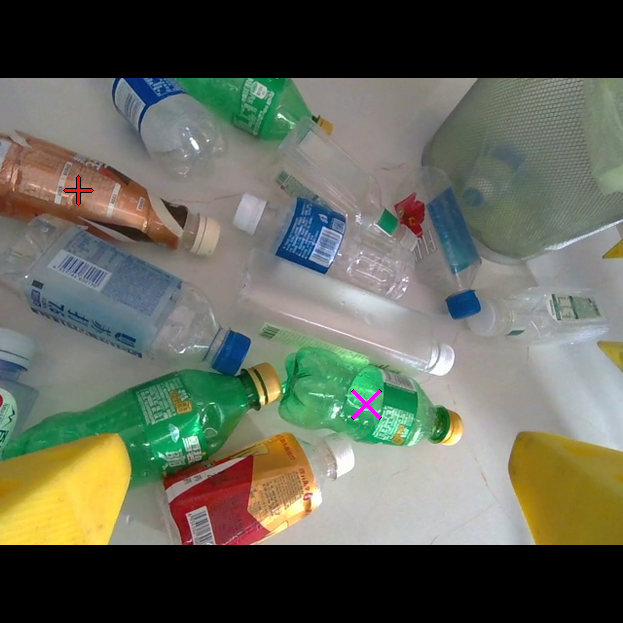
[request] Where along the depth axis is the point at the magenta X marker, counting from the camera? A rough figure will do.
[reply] about 28 cm
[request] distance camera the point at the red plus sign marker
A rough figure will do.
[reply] about 25 cm
